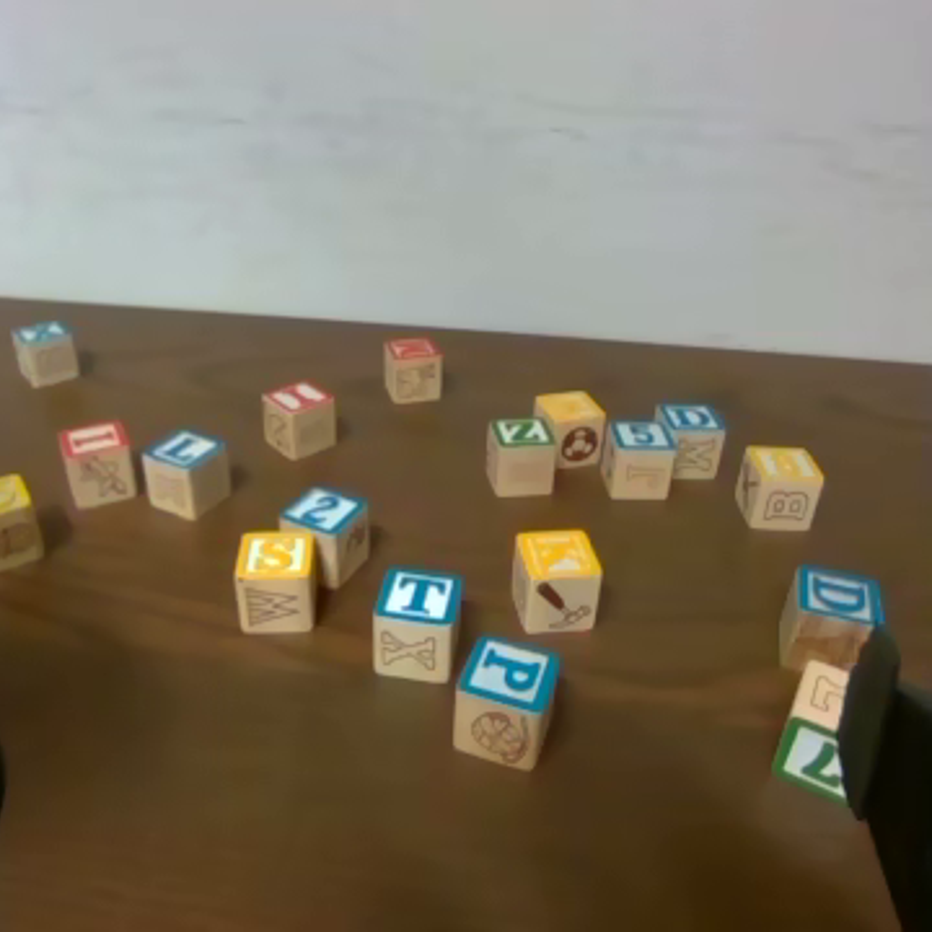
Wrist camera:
If the yellow block seen at (560,557) and the paler cube seen at (415,612) are sorted by x with reverse=True, which ends up last, the paler cube seen at (415,612) or the yellow block seen at (560,557)?
The paler cube.

Which is horizontally closer to the image's right edge, the yellow block seen at (560,557) or the paler cube seen at (415,612)?
The yellow block.

